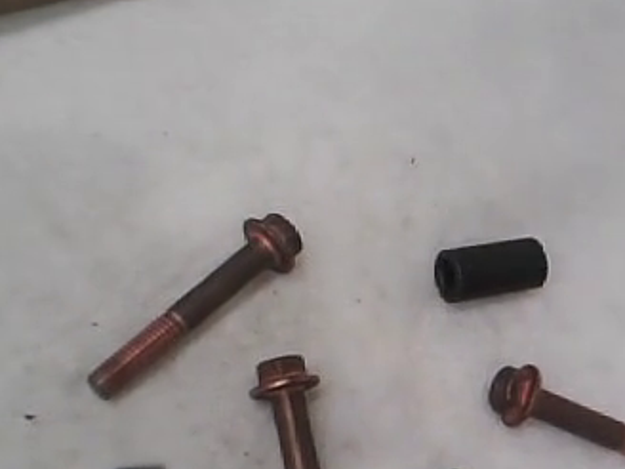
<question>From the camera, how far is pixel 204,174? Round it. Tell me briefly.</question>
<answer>Pixel 204,174 sits 30 cm from the camera.</answer>
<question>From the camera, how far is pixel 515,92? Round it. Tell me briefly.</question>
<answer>Pixel 515,92 sits 35 cm from the camera.</answer>
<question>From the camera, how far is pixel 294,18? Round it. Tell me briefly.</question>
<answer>Pixel 294,18 sits 34 cm from the camera.</answer>
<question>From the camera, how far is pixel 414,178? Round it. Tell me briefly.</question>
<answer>Pixel 414,178 sits 32 cm from the camera.</answer>
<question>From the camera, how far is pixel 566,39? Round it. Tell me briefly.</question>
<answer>Pixel 566,39 sits 37 cm from the camera.</answer>
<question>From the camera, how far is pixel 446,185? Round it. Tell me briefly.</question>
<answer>Pixel 446,185 sits 32 cm from the camera.</answer>
